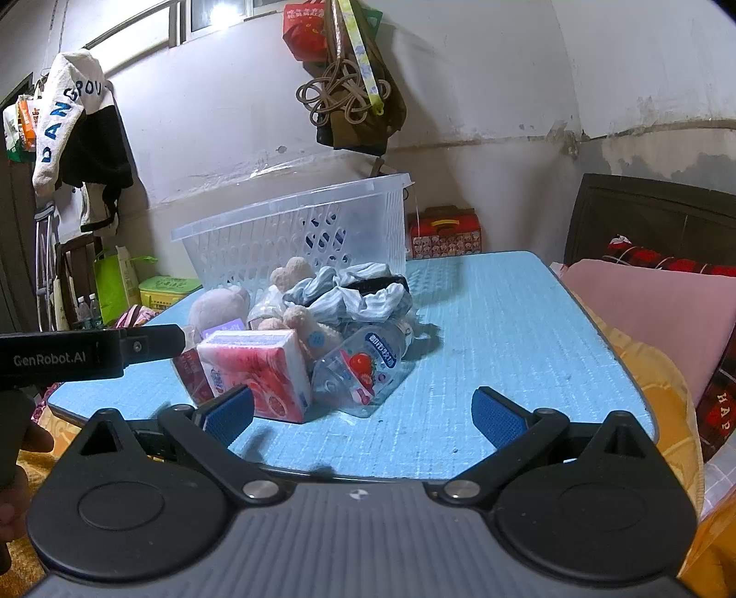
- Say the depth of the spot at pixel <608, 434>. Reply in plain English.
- Its depth is about 6.7 cm.
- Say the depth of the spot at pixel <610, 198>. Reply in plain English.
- Its depth is about 90.8 cm.
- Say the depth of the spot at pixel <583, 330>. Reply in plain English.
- Its depth is about 22.8 cm.
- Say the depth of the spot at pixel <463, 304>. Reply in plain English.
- Its depth is about 32.0 cm.
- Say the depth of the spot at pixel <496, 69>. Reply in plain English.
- Its depth is about 99.1 cm.
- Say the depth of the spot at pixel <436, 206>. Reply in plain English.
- Its depth is about 119.4 cm.
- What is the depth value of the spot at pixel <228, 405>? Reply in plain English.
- About 10.6 cm from the camera.
